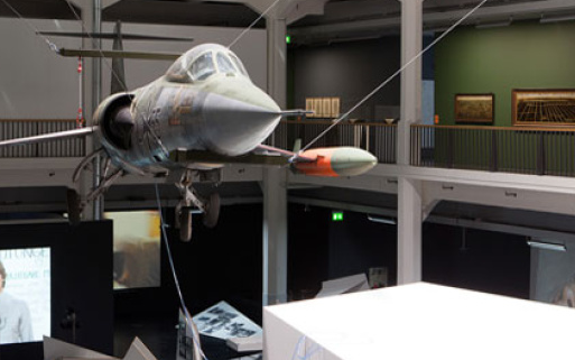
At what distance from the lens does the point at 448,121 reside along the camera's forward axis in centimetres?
2673

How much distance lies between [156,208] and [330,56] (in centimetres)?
764

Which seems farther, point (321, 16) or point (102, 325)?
point (321, 16)

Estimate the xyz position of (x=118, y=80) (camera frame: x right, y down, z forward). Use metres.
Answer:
(-2.61, -1.54, 15.20)

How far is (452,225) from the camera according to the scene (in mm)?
25391

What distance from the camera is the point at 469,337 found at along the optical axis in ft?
32.6

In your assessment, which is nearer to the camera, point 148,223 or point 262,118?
point 262,118

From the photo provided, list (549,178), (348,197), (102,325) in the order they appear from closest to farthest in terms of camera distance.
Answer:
(549,178) < (102,325) < (348,197)

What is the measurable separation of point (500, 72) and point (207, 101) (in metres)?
15.0

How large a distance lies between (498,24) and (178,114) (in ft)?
48.2

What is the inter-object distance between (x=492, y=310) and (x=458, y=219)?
13.2m

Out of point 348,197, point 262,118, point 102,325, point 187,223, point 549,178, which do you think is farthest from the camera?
point 348,197

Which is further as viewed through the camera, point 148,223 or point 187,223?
point 148,223

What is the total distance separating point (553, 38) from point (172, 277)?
39.2ft

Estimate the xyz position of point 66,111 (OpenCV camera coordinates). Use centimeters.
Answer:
(-518, -160, 2303)

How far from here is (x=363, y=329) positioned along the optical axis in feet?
33.9

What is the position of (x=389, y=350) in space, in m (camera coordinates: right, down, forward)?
(0.97, 1.62, 9.46)

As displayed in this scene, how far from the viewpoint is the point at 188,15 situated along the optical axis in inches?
1126

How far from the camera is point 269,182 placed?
84.1 ft

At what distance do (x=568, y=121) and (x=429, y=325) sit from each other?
13.9 metres

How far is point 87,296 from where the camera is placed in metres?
22.6

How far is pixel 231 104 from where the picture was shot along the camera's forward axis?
11.1m

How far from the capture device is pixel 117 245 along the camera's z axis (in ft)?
90.3
